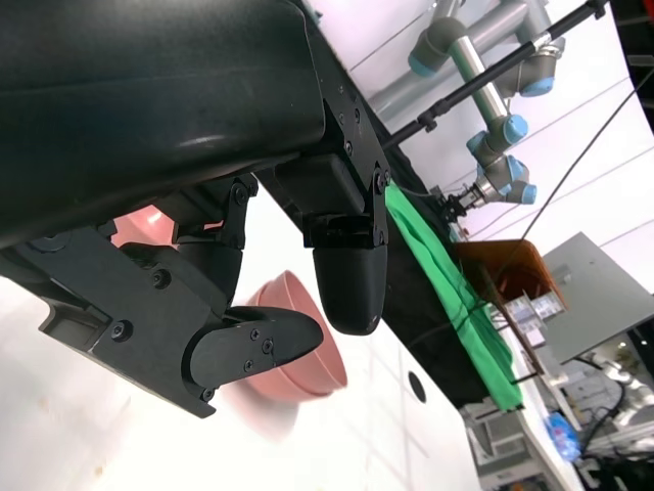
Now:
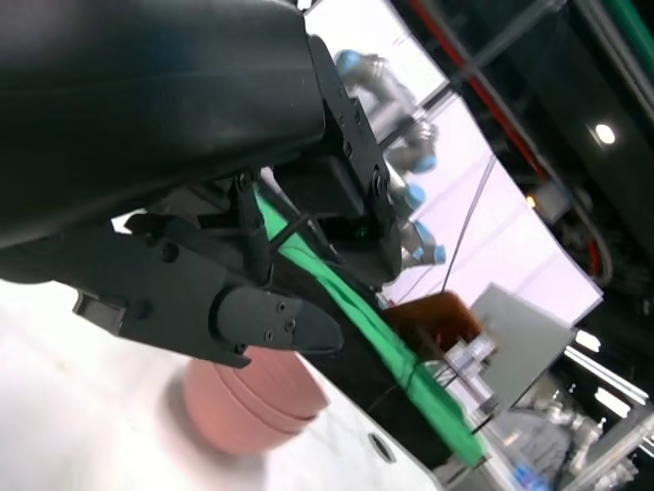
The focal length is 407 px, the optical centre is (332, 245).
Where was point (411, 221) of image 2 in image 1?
[505, 155]
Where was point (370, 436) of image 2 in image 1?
[409, 374]
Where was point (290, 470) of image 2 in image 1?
[322, 408]
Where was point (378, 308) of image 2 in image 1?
[448, 241]
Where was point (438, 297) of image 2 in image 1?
[515, 244]
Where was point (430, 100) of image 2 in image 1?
[560, 24]
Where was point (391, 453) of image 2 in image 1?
[425, 393]
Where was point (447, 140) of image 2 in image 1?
[574, 58]
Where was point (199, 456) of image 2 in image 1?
[242, 395]
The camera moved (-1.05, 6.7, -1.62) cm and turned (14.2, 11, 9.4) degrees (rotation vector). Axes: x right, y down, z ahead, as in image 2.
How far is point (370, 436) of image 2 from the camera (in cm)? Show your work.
Match in image 1: (409, 374)
Lens distortion: small
Corrected for the turn = (409, 374) rotated by (-14.2, -11, -9.4) degrees = (365, 482)
Shift in y = 482 − 436 = 46 px
Pixels from centre = 482 − 245 = 237 px
Depth = (focal length × move down − pixels from centre × move ahead) ÷ shift = (407 × 6.7 − 237 × (-1.62)) ÷ 46 = (2726.9 − (-383.94)) ÷ 46 = 3110.84 ÷ 46 = 67.6 cm
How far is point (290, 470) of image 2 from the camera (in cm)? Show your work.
Match in image 1: (322, 408)
Lens distortion: small
Corrected for the turn = (322, 408) rotated by (-14.2, -11, -9.4) degrees = (276, 552)
Shift in y = 552 − 470 = 82 px
Pixels from centre = 552 − 245 = 307 px
Depth = (focal length × move down − pixels from centre × move ahead) ÷ shift = (407 × 6.7 − 307 × (-1.62)) ÷ 82 = (2726.9 − (-497.34)) ÷ 82 = 3224.24 ÷ 82 = 39.3 cm
